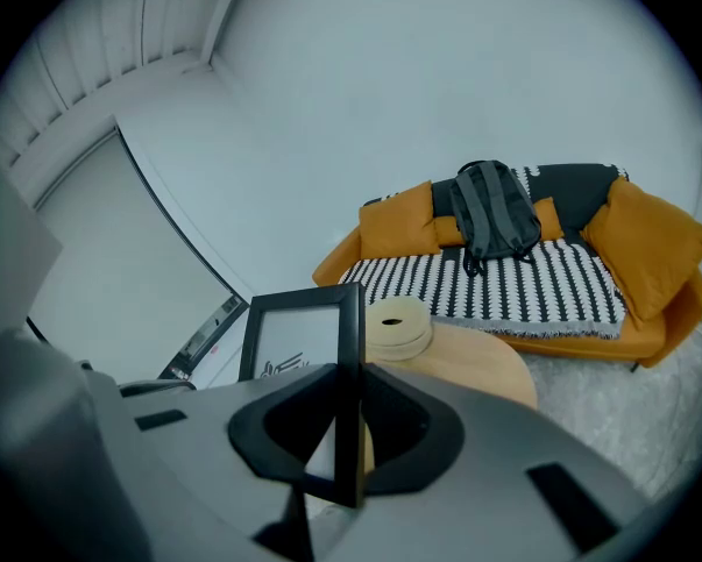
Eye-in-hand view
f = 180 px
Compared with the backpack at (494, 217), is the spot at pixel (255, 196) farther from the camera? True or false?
true
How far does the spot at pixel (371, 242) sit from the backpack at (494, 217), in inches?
approx. 27.6 in
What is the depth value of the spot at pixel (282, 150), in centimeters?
approx. 129.9 cm
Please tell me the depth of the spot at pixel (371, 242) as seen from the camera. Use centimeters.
approx. 111.9 cm
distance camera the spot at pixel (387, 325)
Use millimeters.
approx. 500 mm
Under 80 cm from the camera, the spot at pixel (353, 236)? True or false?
false
